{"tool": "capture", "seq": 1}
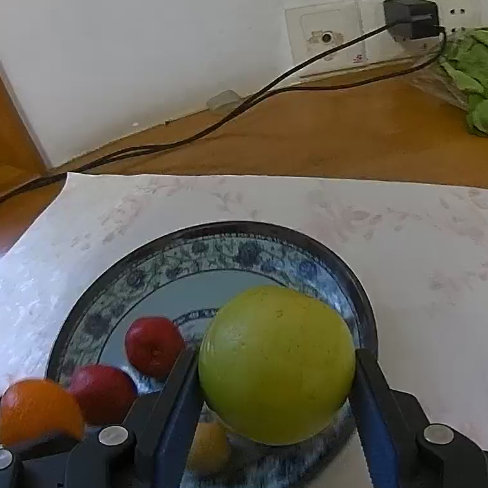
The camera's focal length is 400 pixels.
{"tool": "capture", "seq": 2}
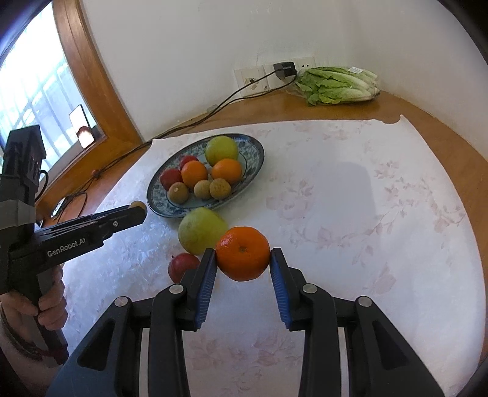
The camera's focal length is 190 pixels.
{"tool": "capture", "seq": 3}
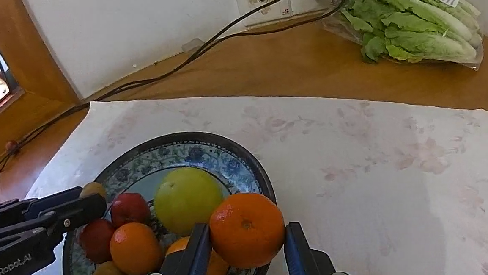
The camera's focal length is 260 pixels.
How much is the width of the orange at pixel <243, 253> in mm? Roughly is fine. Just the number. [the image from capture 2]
33

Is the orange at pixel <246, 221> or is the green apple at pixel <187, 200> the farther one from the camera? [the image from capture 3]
green apple

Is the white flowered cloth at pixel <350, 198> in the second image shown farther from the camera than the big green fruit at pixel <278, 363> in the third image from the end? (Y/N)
Y

